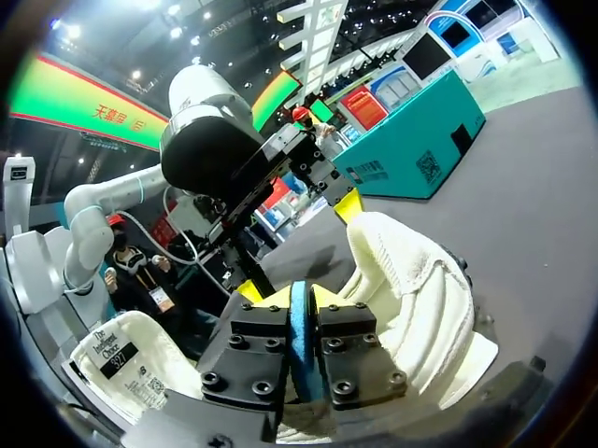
> Measure how far point (201,131) and point (456,121) are from each other. (Unit: cm) No need to be exact.
41 centimetres.
> Measure the straight-line distance from point (148,302) to point (200,314). (Unit: cm) No need to be exact.
41 centimetres.
> What is the depth value of point (148,302)? (Unit: cm) No need to be exact.
90 centimetres.
